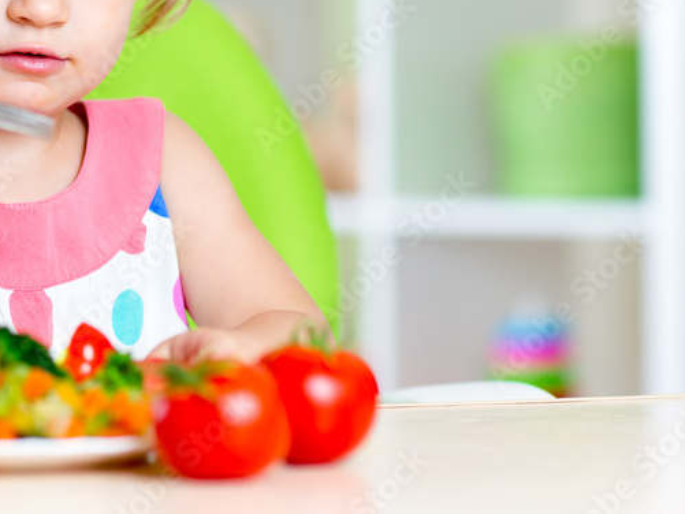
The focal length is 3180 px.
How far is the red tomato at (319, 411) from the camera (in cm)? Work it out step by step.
Edges: (312, 346), (312, 464)
Actual size ≈ 5.2 cm
Size in pixels = 464 − 346 = 118 px
Depth = focal length × actual size ÷ size in pixels = 3180 × 5.2 ÷ 118 = 140.1 cm
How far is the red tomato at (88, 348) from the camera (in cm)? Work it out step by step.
Edges: (102, 332), (69, 373)
Actual size ≈ 2.8 cm
Size in pixels = √((102 − 69)² + (373 − 332)²) = 53 px
Depth = focal length × actual size ÷ size in pixels = 3180 × 2.8 ÷ 53 = 168.0 cm
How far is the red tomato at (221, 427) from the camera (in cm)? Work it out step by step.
Edges: (153, 420), (288, 420)
Actual size ≈ 5.7 cm
Size in pixels = 288 − 153 = 135 px
Depth = focal length × actual size ÷ size in pixels = 3180 × 5.7 ÷ 135 = 134.3 cm
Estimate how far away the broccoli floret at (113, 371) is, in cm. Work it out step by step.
Edges: (89, 380), (143, 380)
Actual size ≈ 2.4 cm
Size in pixels = 143 − 89 = 54 px
Depth = focal length × actual size ÷ size in pixels = 3180 × 2.4 ÷ 54 = 141.3 cm
